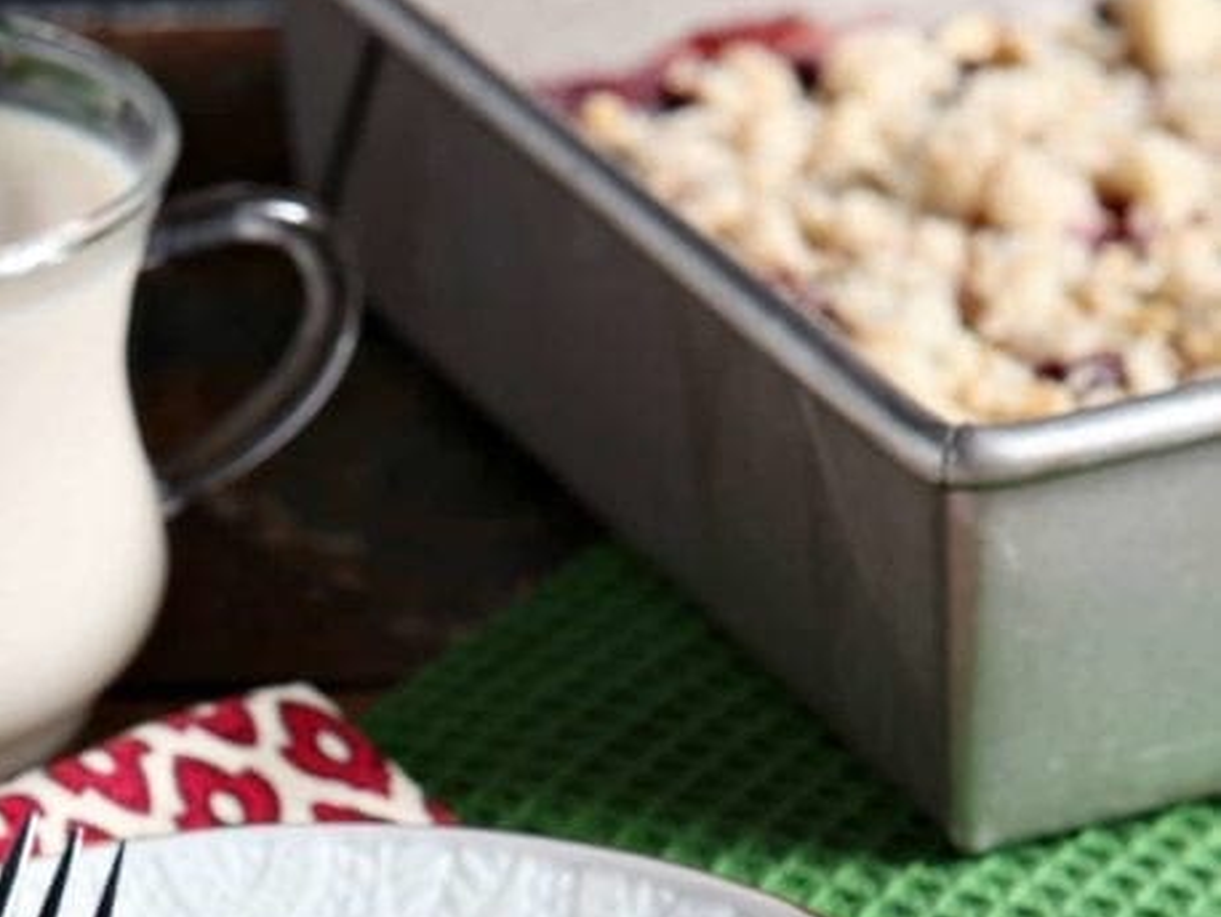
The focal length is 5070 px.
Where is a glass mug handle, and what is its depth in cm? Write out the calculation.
Location: (305, 345)
Edges: (243, 473), (278, 193)
Span in pixels = sqrt((278 - 243)^2 + (473 - 193)^2) = 282 px
Actual span: about 4.1 cm
Depth = focal length * actual span / span in pixels = 5070 * 4.1 / 282 = 73.7 cm
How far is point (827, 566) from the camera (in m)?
0.690
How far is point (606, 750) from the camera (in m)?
0.711
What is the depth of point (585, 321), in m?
0.749
